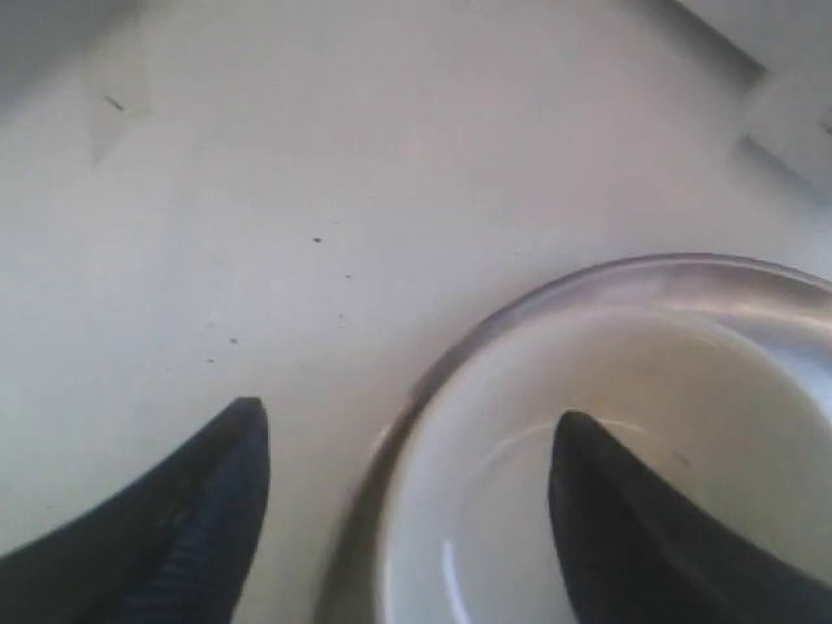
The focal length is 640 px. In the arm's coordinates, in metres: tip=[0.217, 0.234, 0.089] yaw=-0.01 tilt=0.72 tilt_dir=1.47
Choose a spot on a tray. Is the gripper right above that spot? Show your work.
Tray: at (780, 326)
Spot straight below the gripper: (383, 480)
Offset right in the picture ≈ 0.122 m
Offset up in the picture ≈ 0.048 m
Picture right, in the arm's axes = (cos(yaw), sin(yaw)) = (cos(-0.01), sin(-0.01)) = (1.000, -0.010)
Picture up, in the arm's axes = (-sin(yaw), cos(yaw)) = (0.010, 1.000)
Move = offset right × picture right + offset up × picture up = 0.122 × (1.000, -0.010) + 0.048 × (0.010, 1.000) = (0.122, 0.047) m
Goal = tip + move = (0.217, 0.234) + (0.122, 0.047) = (0.339, 0.281) m
Length of the move = √(0.122² + 0.047²) = 0.131 m
Lined up (within 0.02 m)? 0.131 ≥ 0.02, so no
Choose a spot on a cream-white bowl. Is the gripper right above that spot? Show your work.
Cream-white bowl: at (481, 521)
Spot straight below the gripper: (383, 480)
Offset right in the picture ≈ 0.027 m
Offset up in the picture ≈ -0.012 m
Picture right, in the arm's axes = (cos(yaw), sin(yaw)) = (cos(-0.01), sin(-0.01)) = (1.000, -0.010)
Picture up, in the arm's axes = (-sin(yaw), cos(yaw)) = (0.010, 1.000)
Move = offset right × picture right + offset up × picture up = 0.027 × (1.000, -0.010) + (-0.012) × (0.010, 1.000) = (0.027, -0.012) m
Goal = tip + move = (0.217, 0.234) + (0.027, -0.012) = (0.244, 0.222) m
Length of the move = √(0.027² + (-0.012)²) = 0.030 m
Lined up (within 0.02 m)? 0.030 ≥ 0.02, so no
